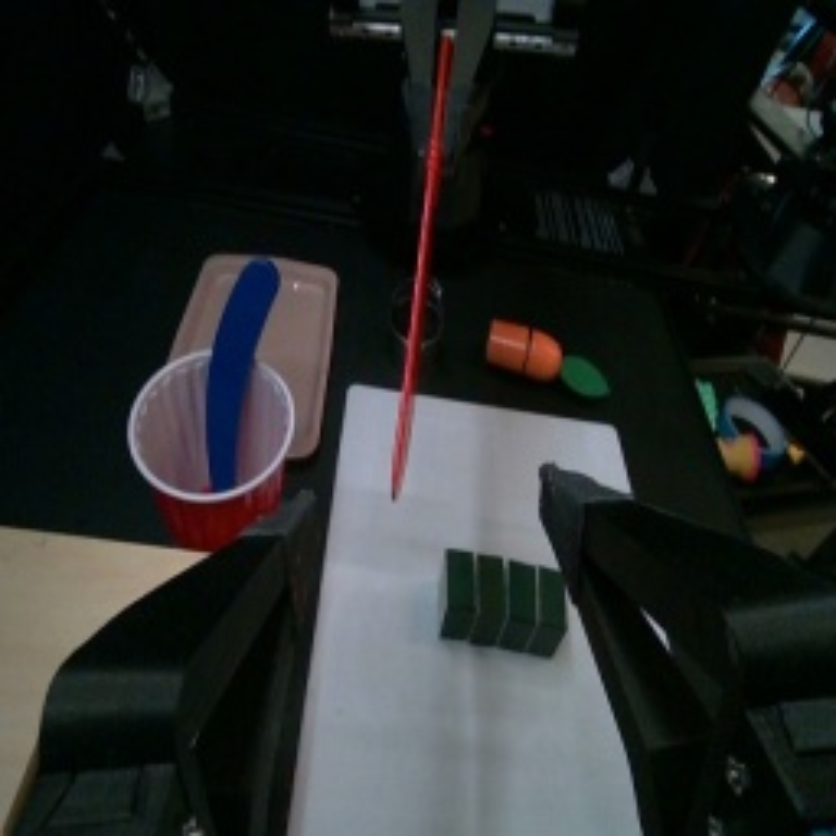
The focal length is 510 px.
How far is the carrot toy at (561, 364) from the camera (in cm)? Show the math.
Real size: about 15.4 cm
Edges: (489, 338), (606, 380)
Size in the image = sqrt((606 - 489)^2 + (380 - 338)^2) = 124 px
Depth = focal length * real size / size in the image = 510 * 15.4 / 124 = 63.3 cm
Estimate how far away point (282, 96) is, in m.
0.851
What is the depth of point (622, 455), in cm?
55.0
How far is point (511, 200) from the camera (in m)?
0.843
